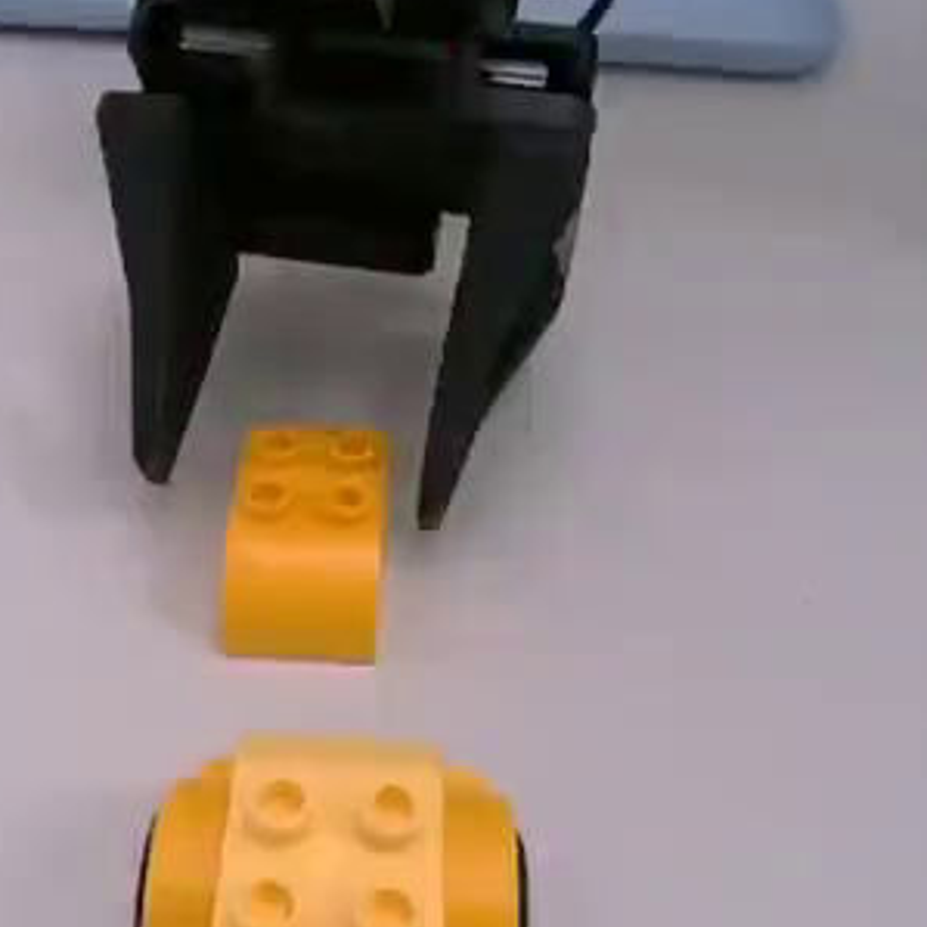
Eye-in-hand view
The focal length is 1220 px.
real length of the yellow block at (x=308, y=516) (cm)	5
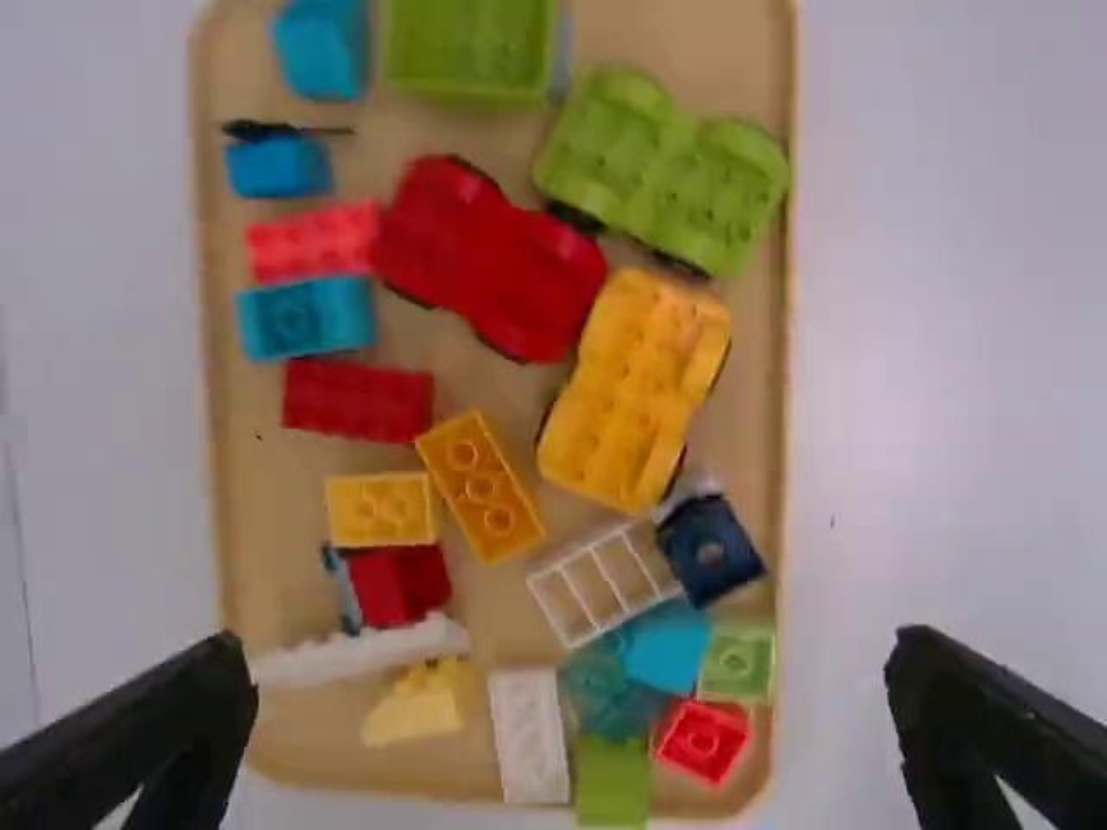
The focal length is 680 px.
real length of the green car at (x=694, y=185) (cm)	10
